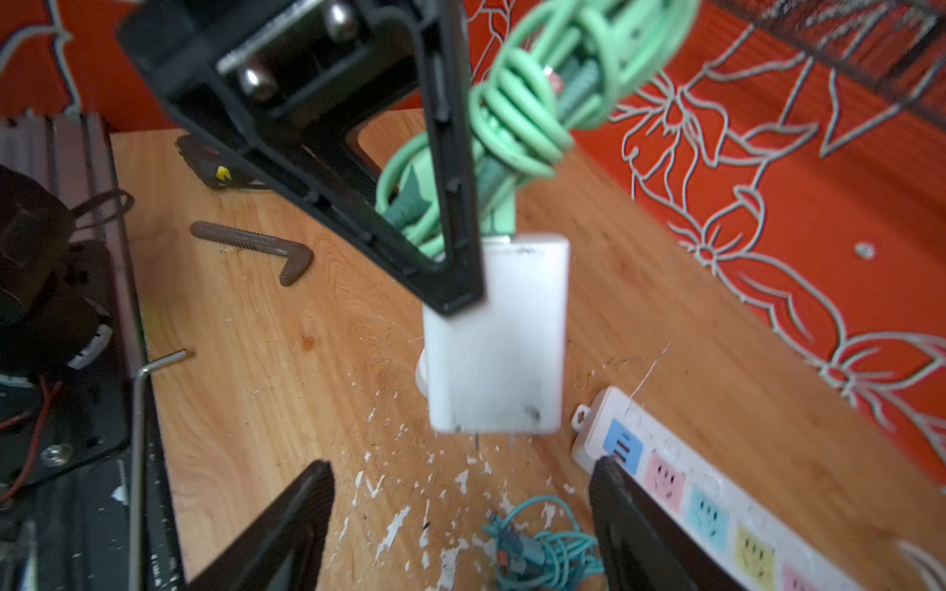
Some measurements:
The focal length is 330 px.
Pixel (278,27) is 28.5cm above the table.
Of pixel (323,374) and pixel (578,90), pixel (323,374) is lower.
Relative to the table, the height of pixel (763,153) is 15.3cm.
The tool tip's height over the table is 21.1cm.
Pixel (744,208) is 8.7cm above the table.
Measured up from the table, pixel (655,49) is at 29.5cm.
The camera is 31.3cm above the table.
